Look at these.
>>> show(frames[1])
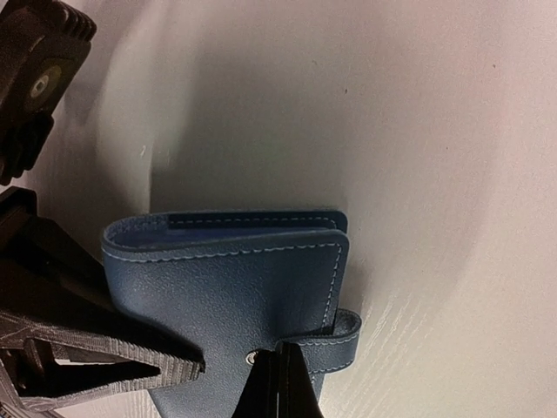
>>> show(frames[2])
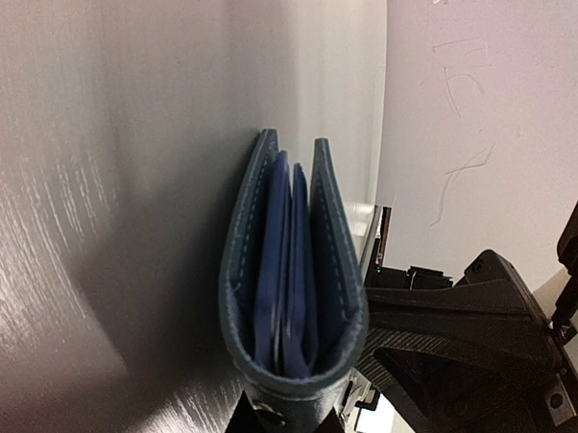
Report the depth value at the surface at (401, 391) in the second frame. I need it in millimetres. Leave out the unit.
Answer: 105
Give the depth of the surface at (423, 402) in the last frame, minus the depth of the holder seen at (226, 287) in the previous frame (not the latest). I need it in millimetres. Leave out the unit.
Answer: 26
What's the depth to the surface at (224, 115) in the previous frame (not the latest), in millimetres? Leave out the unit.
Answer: 100
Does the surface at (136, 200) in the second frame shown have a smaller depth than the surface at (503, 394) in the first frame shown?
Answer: Yes.
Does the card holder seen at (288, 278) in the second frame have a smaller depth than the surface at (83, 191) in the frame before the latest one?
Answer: Yes.
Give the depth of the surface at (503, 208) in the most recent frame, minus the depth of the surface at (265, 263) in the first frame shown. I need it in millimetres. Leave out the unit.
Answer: 512
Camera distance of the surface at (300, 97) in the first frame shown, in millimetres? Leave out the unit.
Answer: 95
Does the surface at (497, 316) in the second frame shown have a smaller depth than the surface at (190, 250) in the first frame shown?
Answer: No.
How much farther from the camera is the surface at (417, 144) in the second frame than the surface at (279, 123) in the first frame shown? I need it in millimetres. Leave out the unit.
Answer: 504
